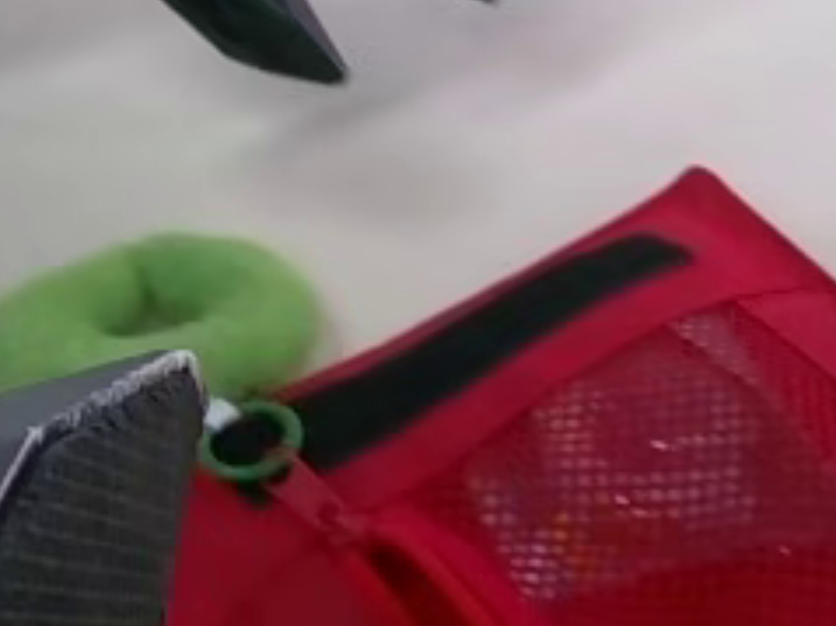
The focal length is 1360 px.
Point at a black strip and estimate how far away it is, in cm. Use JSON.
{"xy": [358, 410], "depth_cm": 30.2}
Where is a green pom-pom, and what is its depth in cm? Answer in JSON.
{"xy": [225, 302], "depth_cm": 31.3}
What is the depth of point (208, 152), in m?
0.372
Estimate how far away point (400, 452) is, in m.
0.290
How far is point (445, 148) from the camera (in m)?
0.372
